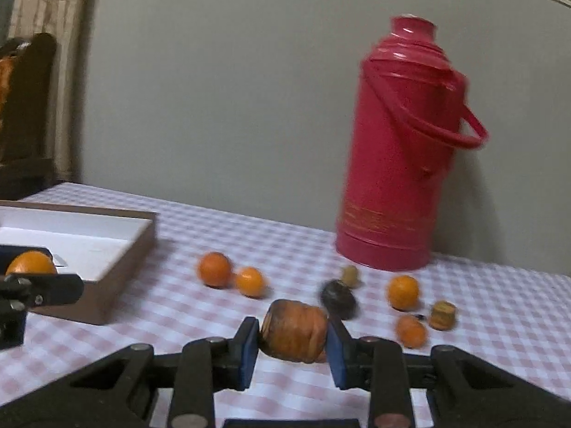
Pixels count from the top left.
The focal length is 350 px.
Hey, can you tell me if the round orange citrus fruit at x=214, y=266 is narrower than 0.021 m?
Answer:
No.
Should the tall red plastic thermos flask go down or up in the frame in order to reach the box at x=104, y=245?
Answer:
Down.
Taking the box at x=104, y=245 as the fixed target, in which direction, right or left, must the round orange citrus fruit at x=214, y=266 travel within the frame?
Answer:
Left.
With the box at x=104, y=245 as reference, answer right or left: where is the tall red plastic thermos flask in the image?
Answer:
Right.
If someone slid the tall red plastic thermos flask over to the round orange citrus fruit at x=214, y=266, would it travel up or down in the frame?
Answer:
Down.
